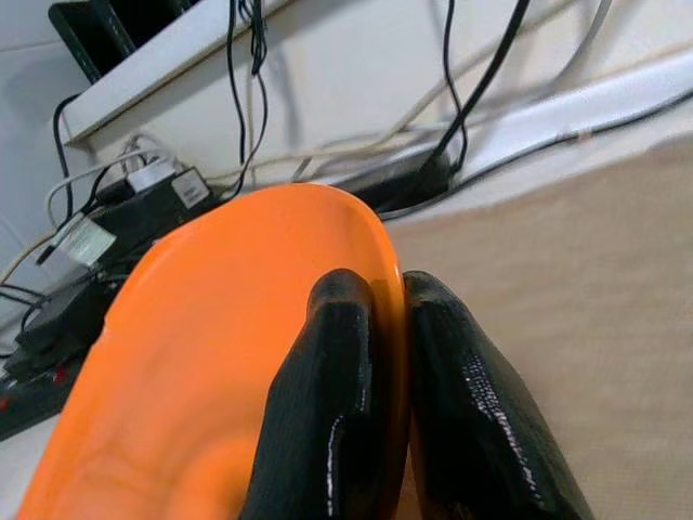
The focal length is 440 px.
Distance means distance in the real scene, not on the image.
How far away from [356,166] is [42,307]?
32.4 centimetres

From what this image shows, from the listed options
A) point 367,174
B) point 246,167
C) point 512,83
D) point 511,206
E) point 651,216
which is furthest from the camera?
point 246,167

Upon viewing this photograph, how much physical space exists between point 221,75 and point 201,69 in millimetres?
27

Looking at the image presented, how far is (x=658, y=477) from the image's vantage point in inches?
4.90

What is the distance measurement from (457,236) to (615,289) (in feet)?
0.402

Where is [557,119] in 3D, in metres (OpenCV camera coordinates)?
(0.177, -0.114, 0.366)

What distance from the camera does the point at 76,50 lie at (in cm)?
59.5

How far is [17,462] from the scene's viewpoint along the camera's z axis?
32.4cm

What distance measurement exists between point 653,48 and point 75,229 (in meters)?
0.572

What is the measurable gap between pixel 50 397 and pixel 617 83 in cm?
53.1

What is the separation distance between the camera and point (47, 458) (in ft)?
0.649

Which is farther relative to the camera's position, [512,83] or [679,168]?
[512,83]

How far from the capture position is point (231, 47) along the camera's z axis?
43.2 cm

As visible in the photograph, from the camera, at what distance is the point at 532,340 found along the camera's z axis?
19.1 centimetres

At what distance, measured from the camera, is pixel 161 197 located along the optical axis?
48.2 centimetres

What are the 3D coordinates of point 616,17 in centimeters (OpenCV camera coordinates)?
(20.3, -17.9, 32.7)

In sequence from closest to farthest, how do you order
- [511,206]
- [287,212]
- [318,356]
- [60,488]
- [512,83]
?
[318,356]
[287,212]
[60,488]
[511,206]
[512,83]

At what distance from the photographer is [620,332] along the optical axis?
17.3 centimetres

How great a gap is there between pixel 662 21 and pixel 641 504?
0.348 m

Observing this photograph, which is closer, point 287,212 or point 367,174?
point 287,212

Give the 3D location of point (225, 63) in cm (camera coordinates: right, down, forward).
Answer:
(-13.4, -20.8, 47.1)

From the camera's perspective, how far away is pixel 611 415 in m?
0.146

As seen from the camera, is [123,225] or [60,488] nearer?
[60,488]
